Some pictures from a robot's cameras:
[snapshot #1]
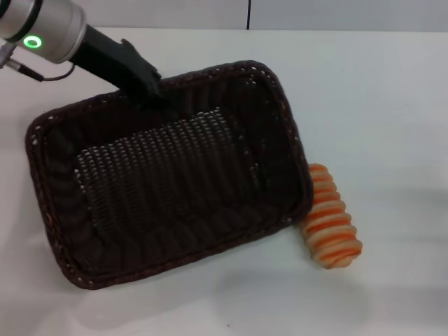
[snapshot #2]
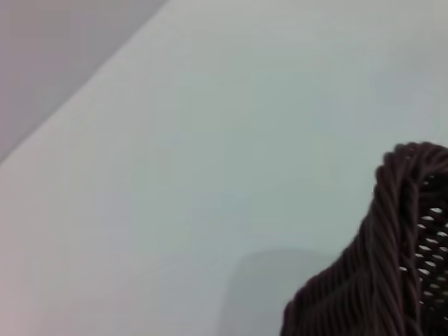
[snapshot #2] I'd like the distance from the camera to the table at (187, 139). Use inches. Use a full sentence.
Along the camera's viewing axis, the table at (187, 139) is 15.3 in out.
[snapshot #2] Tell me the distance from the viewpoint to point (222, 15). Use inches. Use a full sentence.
The camera sees point (222, 15) at a depth of 18.5 in.
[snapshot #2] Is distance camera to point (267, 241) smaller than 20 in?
yes
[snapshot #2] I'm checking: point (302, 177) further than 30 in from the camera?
no
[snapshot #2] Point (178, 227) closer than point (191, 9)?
yes
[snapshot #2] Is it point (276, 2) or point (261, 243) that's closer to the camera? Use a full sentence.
Point (276, 2) and point (261, 243) differ in depth, and the closer of them is point (261, 243).
